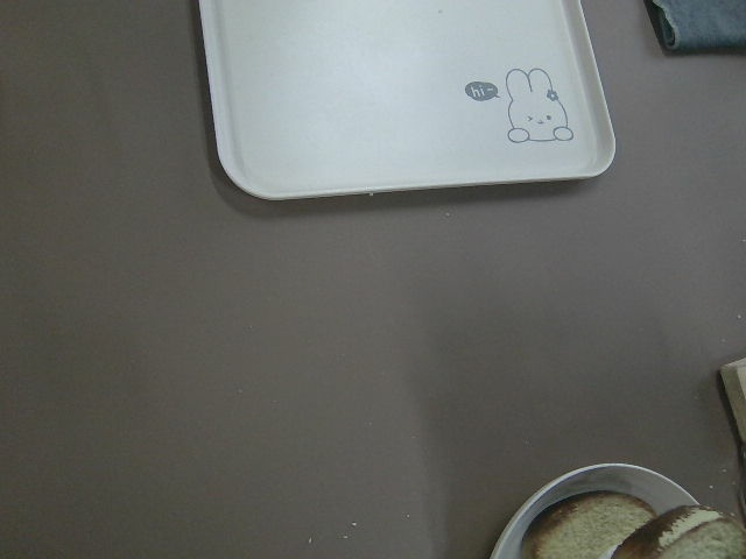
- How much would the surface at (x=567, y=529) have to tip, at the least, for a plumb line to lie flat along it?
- 72°
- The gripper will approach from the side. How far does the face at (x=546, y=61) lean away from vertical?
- 90°
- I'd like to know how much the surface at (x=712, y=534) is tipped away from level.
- 6°
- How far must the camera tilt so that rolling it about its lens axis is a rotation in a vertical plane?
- 70°
